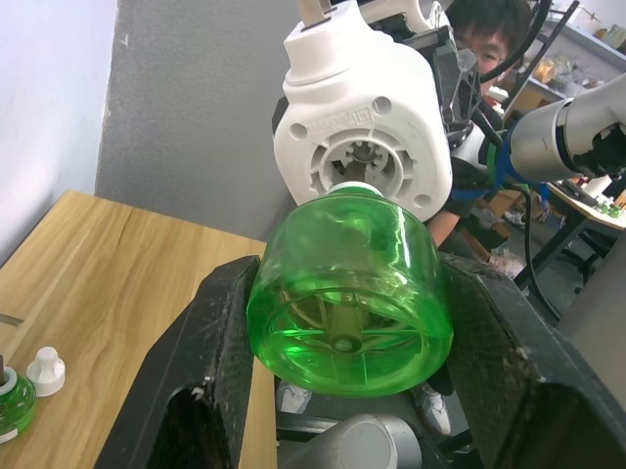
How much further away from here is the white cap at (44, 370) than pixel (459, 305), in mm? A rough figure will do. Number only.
215
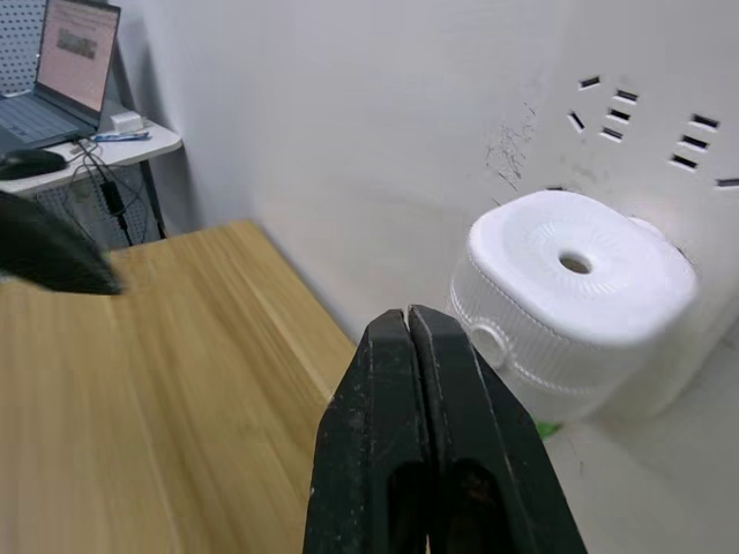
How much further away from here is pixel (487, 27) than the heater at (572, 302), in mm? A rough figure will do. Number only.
90
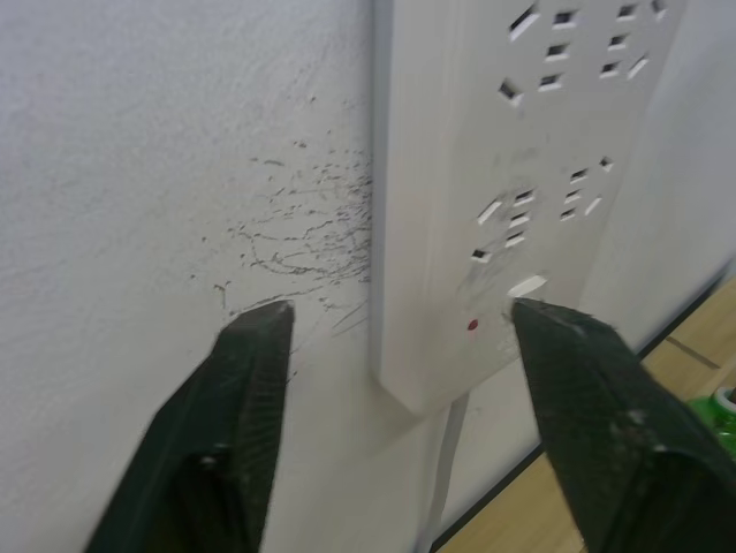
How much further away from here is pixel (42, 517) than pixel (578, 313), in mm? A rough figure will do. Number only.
21
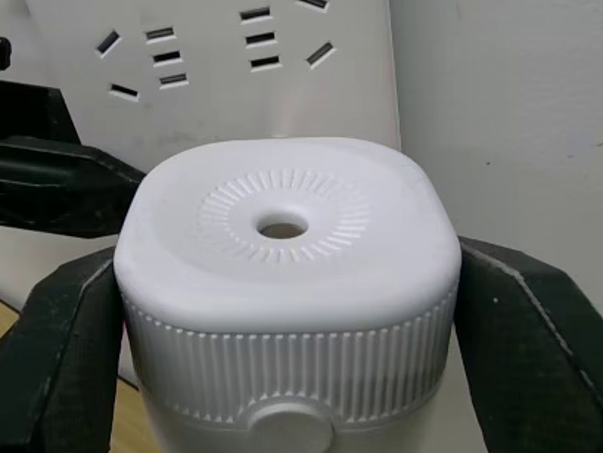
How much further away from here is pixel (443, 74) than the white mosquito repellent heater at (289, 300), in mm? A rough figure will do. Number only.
87
